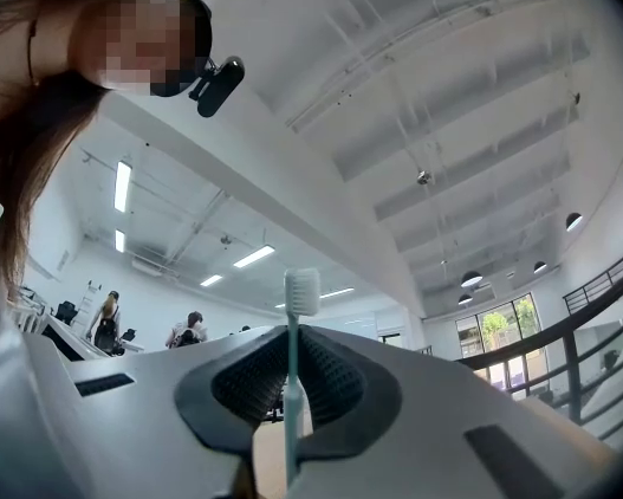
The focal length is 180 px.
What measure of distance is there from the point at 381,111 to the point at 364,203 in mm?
1771

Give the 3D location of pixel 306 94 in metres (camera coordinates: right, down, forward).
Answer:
(-0.010, -1.761, 1.617)

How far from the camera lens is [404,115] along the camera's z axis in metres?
1.999

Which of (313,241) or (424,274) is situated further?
(424,274)

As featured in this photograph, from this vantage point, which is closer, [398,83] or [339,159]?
[398,83]

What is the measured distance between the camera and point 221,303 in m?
6.316

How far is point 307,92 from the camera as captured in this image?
160.5cm

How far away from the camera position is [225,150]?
1.047 metres

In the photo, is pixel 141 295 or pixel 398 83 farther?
pixel 141 295

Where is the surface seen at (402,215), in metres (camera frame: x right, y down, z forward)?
(2.108, -0.747, 3.905)

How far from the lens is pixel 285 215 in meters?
1.477

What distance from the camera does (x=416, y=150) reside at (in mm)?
2473

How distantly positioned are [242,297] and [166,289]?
296.6 centimetres

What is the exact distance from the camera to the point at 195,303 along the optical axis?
556.8cm

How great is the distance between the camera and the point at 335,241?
1.884 metres

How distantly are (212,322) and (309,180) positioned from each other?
636.7cm

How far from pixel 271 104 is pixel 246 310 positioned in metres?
7.189

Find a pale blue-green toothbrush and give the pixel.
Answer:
(292,394)
